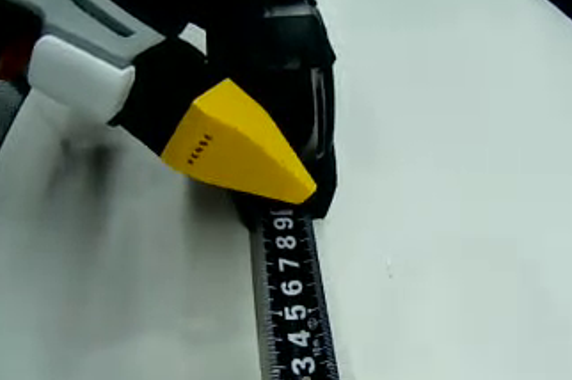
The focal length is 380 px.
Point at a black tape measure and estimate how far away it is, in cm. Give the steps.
Position in the image: (299, 359)
Edge pixels: (262, 337), (329, 326)
Size in the image = √((329 - 262)² + (337 - 326)²) = 68 px
Actual size ≈ 2.3 cm
Depth = focal length · actual size / size in the image = 380 · 2.3 / 68 = 12.9 cm
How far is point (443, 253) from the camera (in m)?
0.157
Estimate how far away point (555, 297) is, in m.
0.144
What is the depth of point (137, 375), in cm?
13.1
